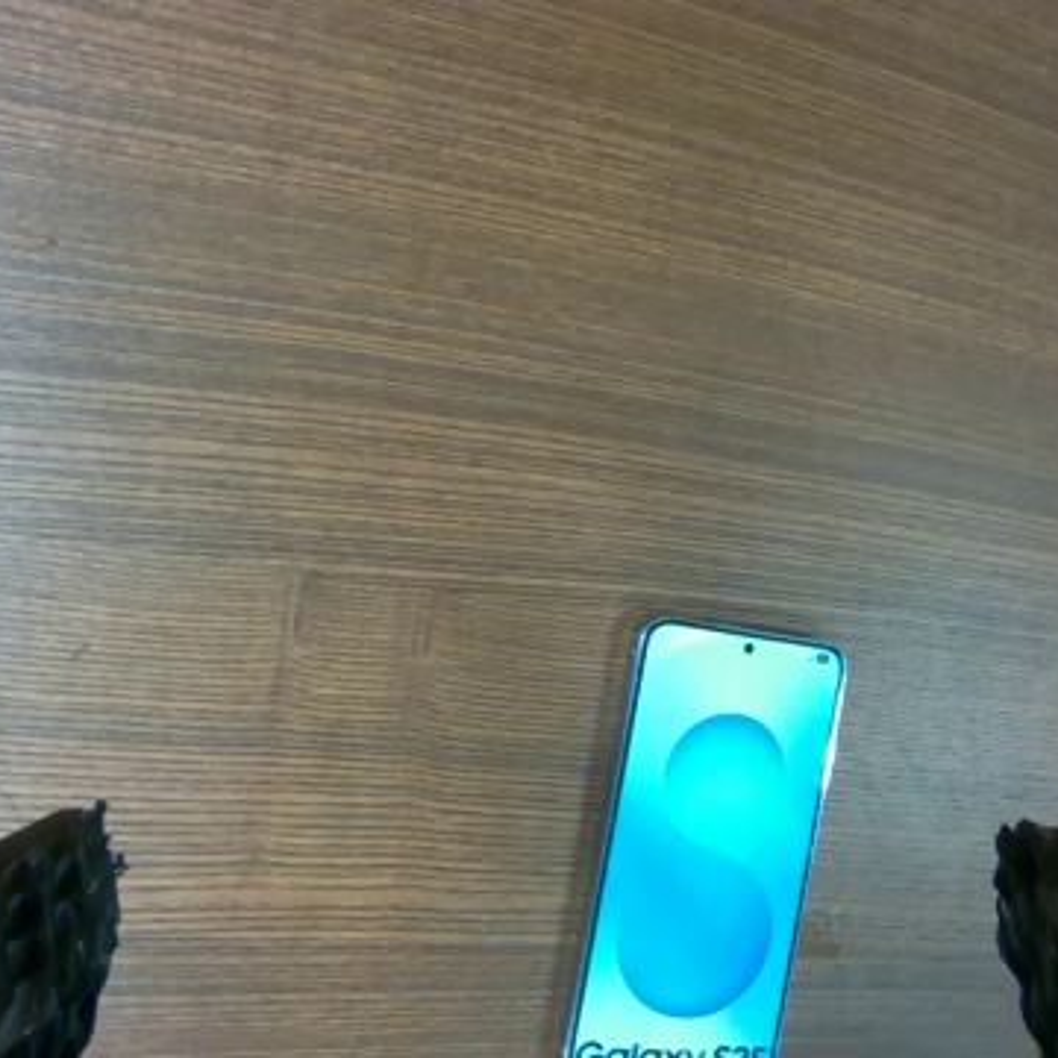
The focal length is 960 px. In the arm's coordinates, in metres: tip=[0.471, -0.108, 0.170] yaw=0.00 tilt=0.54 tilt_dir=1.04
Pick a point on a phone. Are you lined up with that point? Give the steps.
Phone: pixel (736, 700)
Where the gripper would land: (385, 649)
Gap right in the image: about 0.106 m
Gap up in the image: about -0.017 m
Image right, in the arm's axes = (cos(yaw), sin(yaw)) = (cos(0.00), sin(0.00)) = (1.000, 0.000)
Image up, in the arm's axes = (-sin(yaw), cos(yaw)) = (0.000, 1.000)
Move = gap right * image right + gap up * image up = 0.106 * (1.000, 0.000) + (-0.017) * (0.000, 1.000) = (0.106, -0.017) m
Goal = tip + move = (0.471, -0.108) + (0.106, -0.017) = (0.577, -0.125) m
Length of the move = sqrt(0.106^2 + (-0.017)^2) = 0.107 m
Lined up (within 0.02 m)? 0.107 >= 0.02, so no
